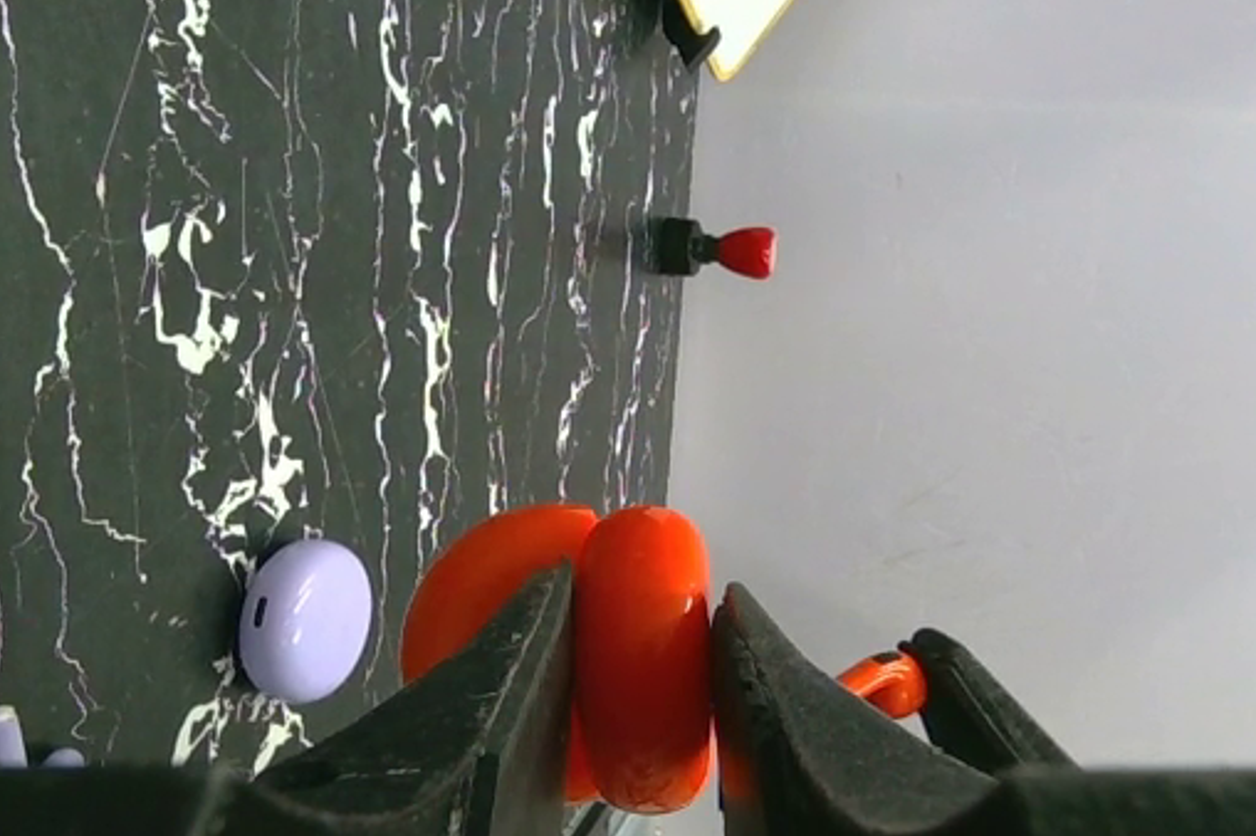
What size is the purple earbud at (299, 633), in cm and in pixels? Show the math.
Physical size ≈ 4.7 cm
Opposite edges: (279, 696), (331, 541)
Size in the image = √((331 − 279)² + (696 − 541)²) = 163 px
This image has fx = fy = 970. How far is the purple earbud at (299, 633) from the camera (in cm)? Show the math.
Distance = focal length × physical size ÷ size in the image = 970 × 4.7 ÷ 163 = 28.0 cm
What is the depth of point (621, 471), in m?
0.645
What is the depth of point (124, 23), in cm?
21.7
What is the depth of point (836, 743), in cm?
8.2
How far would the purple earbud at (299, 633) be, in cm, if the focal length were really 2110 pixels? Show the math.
Distance = focal length × physical size ÷ size in the image = 2110 × 4.7 ÷ 163 = 60.8 cm
